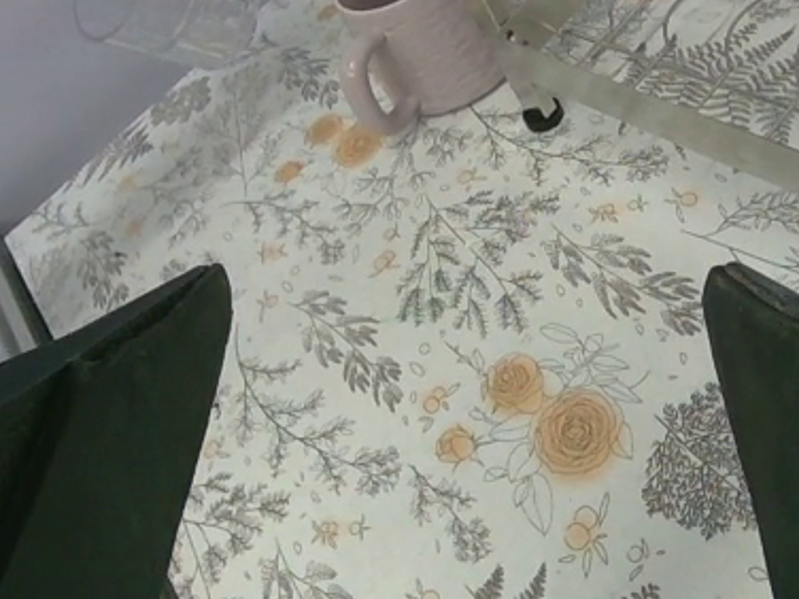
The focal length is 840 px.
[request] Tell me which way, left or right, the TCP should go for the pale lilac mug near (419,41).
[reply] left
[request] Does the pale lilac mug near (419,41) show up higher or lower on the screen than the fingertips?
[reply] higher
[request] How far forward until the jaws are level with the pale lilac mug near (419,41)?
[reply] 291 millimetres
